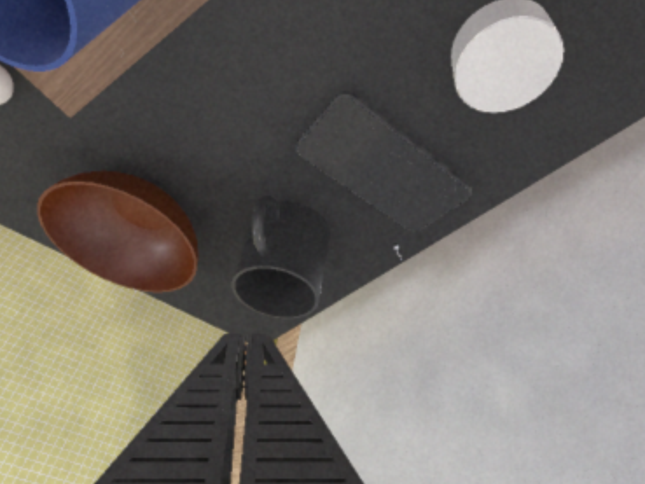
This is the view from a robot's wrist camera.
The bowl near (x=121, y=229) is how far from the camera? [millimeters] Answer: 455mm
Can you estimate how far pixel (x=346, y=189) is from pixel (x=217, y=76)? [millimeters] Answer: 147mm
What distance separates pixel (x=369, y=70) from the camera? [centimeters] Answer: 29.7cm
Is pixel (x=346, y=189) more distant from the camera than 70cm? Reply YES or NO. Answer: NO
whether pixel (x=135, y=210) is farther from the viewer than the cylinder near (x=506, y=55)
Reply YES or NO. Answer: YES
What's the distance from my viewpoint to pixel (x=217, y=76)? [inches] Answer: 12.3in
